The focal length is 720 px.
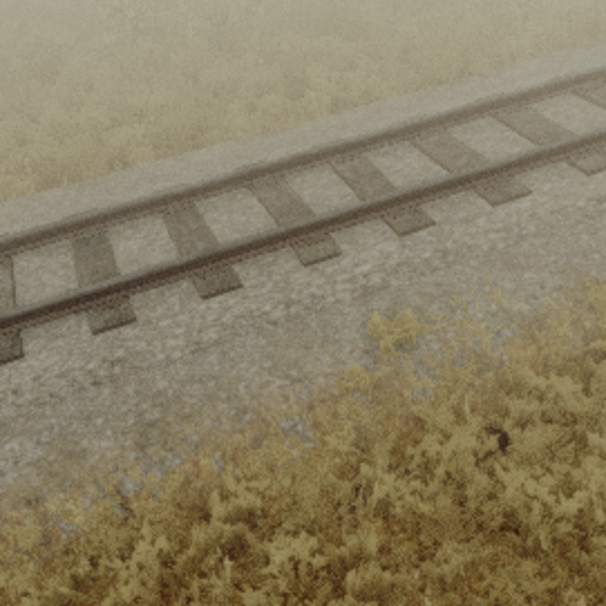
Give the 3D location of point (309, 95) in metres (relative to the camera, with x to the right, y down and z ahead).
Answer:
(0.14, -3.18, 11.68)

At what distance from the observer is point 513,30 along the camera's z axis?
43.3ft

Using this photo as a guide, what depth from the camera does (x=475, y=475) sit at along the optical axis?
5.40 metres

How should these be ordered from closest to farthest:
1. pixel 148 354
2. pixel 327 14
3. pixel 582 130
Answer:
1. pixel 148 354
2. pixel 582 130
3. pixel 327 14

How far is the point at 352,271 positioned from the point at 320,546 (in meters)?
2.88

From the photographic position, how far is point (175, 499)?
19.1ft

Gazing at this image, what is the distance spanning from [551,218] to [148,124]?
713cm

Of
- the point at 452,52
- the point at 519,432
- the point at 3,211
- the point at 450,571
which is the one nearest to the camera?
the point at 450,571

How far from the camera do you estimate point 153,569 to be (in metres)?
5.04

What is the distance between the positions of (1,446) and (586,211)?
624 centimetres

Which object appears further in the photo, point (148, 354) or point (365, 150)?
point (365, 150)

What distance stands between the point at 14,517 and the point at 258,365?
235 cm

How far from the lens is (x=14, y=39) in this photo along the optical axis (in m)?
17.5

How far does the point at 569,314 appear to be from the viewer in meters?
6.60

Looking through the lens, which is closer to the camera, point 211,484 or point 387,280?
point 211,484

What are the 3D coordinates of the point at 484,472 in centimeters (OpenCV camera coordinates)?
(147, 139, 558)

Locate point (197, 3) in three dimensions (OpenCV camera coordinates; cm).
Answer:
(-223, -639, 1661)

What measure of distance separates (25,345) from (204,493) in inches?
95.8

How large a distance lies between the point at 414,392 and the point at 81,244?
4.25m

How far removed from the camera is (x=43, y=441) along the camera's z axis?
20.0ft

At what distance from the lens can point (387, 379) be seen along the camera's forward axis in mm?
6307

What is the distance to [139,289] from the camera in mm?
7353

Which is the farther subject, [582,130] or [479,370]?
[582,130]
